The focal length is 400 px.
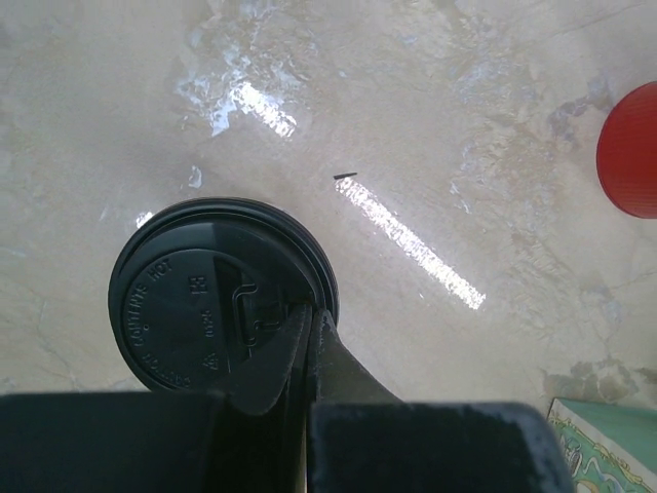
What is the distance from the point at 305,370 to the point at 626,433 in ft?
1.065

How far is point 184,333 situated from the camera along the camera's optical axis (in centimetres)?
14.6

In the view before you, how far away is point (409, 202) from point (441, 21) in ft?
0.423

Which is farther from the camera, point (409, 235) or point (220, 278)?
point (409, 235)

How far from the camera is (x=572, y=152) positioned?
1.001ft

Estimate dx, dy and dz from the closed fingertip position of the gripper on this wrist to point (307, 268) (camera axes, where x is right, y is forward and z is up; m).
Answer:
(-0.002, 0.001, 0.017)

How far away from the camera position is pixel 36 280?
275 millimetres

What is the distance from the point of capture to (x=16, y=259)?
27.1 centimetres

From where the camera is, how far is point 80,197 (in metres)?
0.270

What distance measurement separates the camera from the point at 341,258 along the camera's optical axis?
0.976ft

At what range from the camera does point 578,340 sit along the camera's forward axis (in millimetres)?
332

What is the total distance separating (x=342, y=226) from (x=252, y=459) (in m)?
0.247

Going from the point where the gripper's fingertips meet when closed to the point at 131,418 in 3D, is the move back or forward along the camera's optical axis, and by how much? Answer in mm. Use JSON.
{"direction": "back", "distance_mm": 117}

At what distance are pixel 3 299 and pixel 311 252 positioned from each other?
0.255 metres

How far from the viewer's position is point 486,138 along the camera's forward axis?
296mm

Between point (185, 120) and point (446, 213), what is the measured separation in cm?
19.7

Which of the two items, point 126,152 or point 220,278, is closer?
point 220,278

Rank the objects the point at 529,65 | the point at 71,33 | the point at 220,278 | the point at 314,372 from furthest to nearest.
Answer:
the point at 529,65, the point at 71,33, the point at 220,278, the point at 314,372

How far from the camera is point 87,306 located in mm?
282

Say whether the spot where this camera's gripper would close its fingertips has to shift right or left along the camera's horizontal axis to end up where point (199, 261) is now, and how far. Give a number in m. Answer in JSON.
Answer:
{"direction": "left", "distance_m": 0.039}

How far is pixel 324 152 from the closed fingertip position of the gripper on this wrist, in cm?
16.4

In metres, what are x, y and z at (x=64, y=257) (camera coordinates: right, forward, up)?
(-0.188, 0.275, -0.005)

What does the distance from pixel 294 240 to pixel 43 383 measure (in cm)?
25.9

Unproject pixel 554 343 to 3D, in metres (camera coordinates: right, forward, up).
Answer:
(0.183, 0.330, -0.078)

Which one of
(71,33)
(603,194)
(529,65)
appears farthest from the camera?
(603,194)

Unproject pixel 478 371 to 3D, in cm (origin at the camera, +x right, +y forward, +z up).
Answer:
(11.8, 32.6, -9.9)
